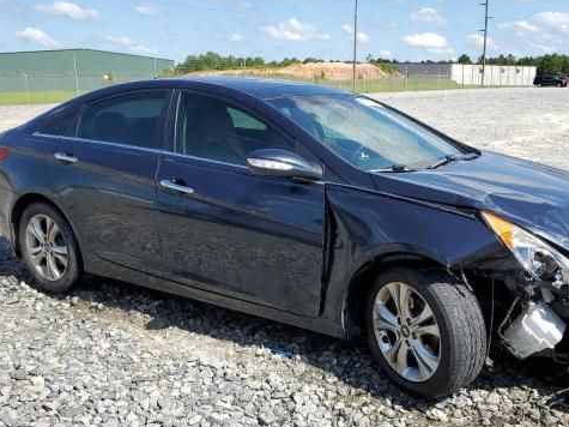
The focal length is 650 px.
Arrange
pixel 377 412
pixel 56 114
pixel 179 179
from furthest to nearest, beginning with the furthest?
pixel 56 114, pixel 179 179, pixel 377 412

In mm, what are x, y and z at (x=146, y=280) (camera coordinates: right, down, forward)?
(-957, 464, 4586)

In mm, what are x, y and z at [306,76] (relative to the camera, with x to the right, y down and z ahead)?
(2253, -14107, 67797)

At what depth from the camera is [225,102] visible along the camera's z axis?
4.30 meters

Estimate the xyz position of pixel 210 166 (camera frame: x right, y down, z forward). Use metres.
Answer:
(-0.47, -0.30, 4.16)

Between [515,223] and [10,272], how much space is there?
4.41m

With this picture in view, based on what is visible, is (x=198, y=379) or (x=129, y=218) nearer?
(x=198, y=379)

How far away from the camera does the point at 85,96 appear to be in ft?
17.0

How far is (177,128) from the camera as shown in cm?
444

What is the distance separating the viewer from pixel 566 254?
307cm

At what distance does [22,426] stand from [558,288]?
272cm

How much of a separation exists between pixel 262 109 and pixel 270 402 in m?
1.76

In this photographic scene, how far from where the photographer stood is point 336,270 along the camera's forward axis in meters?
3.59

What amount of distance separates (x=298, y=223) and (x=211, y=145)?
0.93 meters

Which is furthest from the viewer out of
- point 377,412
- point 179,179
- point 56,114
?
point 56,114

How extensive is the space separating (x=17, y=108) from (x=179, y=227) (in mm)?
29277

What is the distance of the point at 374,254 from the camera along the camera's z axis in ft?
11.2

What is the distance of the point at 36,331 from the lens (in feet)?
14.8

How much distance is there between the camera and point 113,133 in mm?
4829

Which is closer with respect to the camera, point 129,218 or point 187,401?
point 187,401

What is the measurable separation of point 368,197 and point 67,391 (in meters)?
1.98

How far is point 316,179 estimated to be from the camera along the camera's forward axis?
12.0ft
